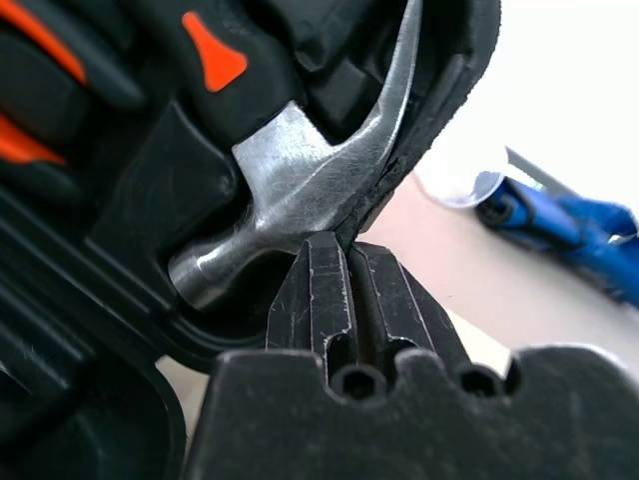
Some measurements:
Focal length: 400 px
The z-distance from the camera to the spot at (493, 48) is 4.5 inches.
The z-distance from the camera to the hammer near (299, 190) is 4.8 inches.
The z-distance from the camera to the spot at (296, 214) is 4.8 inches.
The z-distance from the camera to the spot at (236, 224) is 5.4 inches.
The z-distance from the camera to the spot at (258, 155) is 5.0 inches.
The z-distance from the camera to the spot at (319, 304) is 2.9 inches.
